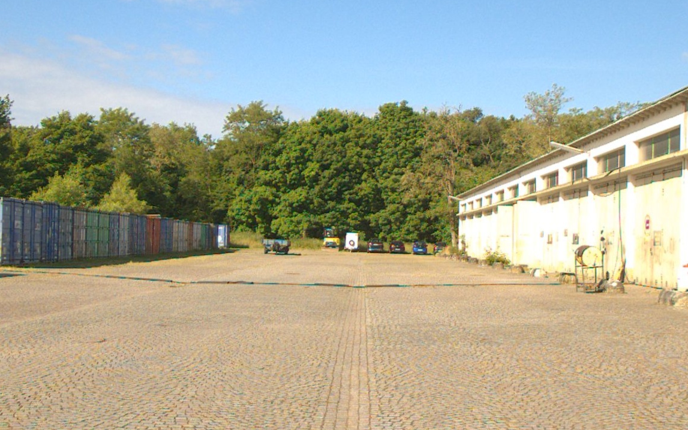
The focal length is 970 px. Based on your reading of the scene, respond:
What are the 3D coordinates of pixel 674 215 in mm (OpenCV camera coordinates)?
(10173, 22, 30316)

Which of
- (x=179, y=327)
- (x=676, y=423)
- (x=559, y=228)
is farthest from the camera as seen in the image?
(x=559, y=228)

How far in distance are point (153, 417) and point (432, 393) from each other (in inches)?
119

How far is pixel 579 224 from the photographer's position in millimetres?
43329

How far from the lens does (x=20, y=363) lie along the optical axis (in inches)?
431

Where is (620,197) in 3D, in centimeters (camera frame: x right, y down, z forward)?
(1025, -64, 3643)

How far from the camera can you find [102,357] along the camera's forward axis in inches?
450

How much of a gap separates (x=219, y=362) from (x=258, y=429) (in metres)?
3.90

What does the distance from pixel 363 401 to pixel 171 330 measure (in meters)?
6.51

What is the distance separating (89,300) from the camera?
22658 millimetres

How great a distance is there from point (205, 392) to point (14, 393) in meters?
1.75

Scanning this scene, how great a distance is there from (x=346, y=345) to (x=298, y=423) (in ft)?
20.5

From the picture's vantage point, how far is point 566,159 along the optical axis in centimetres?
4561

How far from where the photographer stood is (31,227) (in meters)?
40.2

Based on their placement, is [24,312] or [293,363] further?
[24,312]

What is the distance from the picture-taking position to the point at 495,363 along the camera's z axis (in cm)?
1200

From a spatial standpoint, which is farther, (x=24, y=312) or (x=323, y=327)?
(x=24, y=312)

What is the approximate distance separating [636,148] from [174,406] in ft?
94.9

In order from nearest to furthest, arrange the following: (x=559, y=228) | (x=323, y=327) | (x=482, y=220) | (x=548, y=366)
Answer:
(x=548, y=366) → (x=323, y=327) → (x=559, y=228) → (x=482, y=220)

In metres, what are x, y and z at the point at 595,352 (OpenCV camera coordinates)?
(3.42, 1.78, 13.30)

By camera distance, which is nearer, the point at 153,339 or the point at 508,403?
the point at 508,403

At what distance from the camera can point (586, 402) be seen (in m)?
9.19

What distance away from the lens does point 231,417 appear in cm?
812
